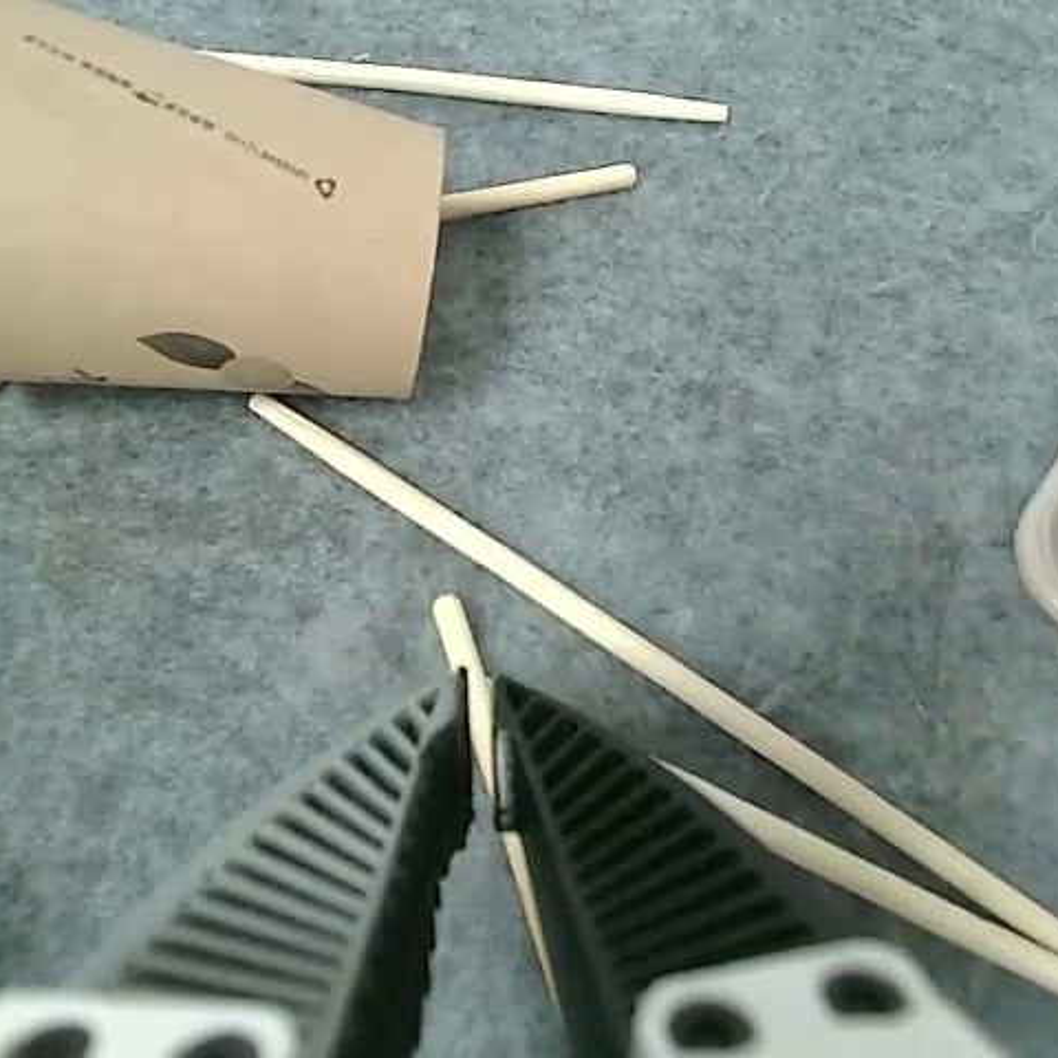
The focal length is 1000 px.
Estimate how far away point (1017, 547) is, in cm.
17.1
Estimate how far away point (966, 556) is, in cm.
17.0
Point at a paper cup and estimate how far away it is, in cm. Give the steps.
Location: (115, 208)
Edge pixels: (152, 384), (159, 43)
Apparent span = sqrt((159 - 152)**2 + (384 - 43)**2) = 341 px
True span ~ 4.7 cm
Depth = focal length * true span / apparent span = 1000 * 4.7 / 341 = 13.8 cm
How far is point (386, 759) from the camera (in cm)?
10.9
